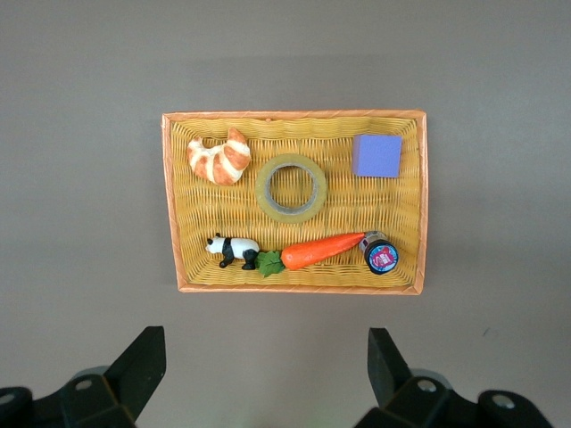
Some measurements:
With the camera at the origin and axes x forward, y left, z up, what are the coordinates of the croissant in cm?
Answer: (54.0, 10.5, 8.3)
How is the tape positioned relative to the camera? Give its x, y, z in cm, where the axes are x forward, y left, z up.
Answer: (55.4, 0.7, 0.5)
